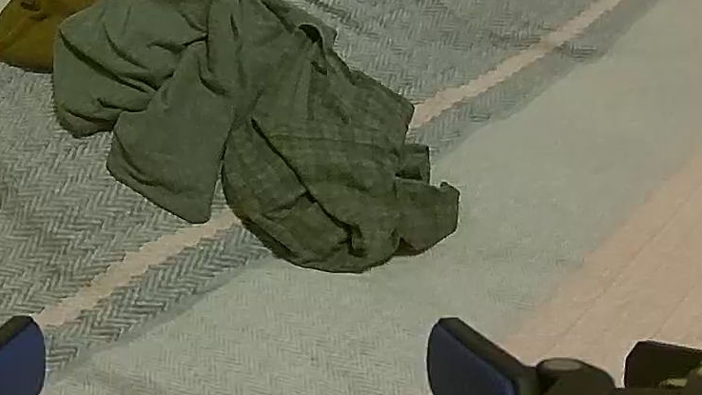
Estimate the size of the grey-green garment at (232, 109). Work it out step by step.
Physical span ≈ 44.2 cm
Edges: (69, 16), (449, 233)
Span in the image = √((449 - 69)² + (233 - 16)²) = 438 px
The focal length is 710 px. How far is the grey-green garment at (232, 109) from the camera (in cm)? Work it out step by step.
Distance = focal length · physical span / span in the image = 710 · 44.2 / 438 = 71.6 cm
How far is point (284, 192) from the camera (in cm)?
66.6
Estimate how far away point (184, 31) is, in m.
0.697
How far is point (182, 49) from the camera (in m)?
0.691
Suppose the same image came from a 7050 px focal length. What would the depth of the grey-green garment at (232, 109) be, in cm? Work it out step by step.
Distance = focal length · physical span / span in the image = 7050 · 44.2 / 438 = 711.4 cm
